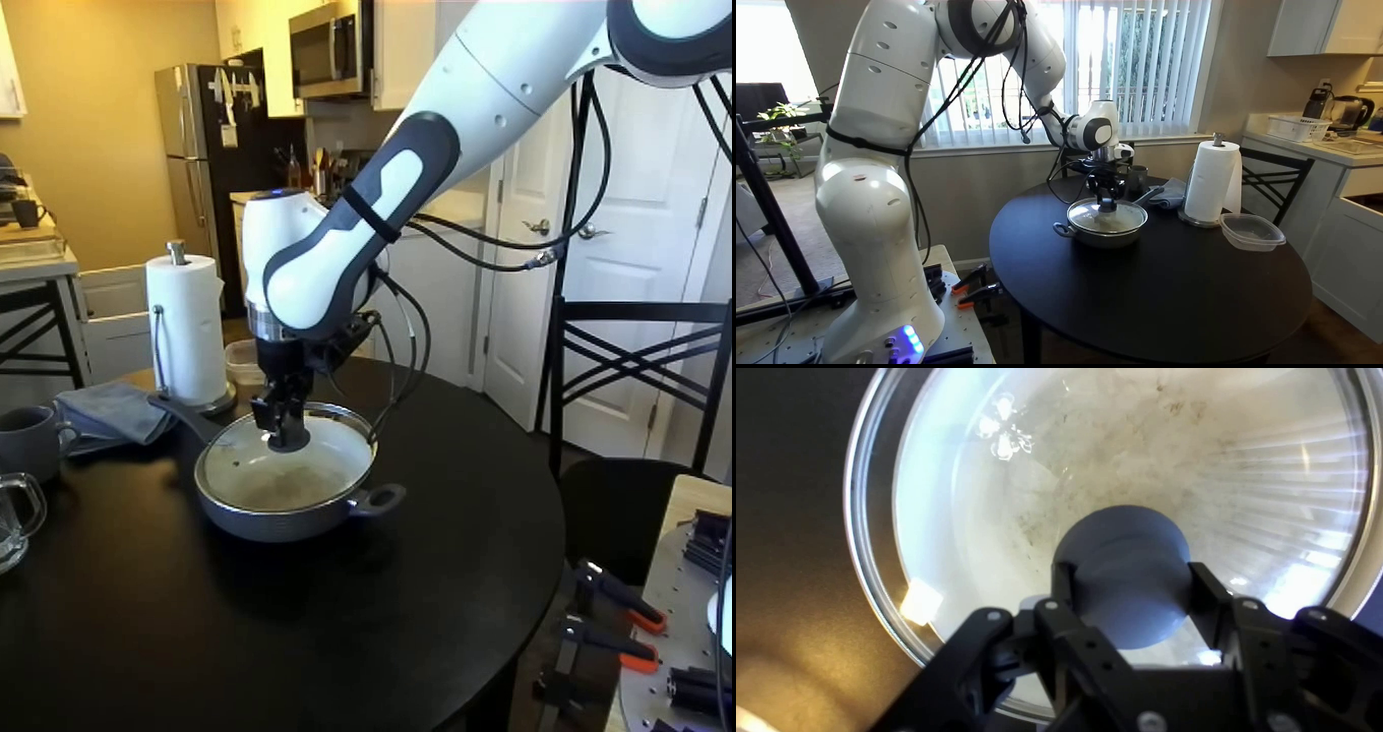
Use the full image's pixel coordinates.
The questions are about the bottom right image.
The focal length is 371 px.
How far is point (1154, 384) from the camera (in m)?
0.23
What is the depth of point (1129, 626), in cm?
15.1
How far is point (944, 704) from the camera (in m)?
0.08
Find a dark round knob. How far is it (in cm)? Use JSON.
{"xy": [1130, 620], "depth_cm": 15.0}
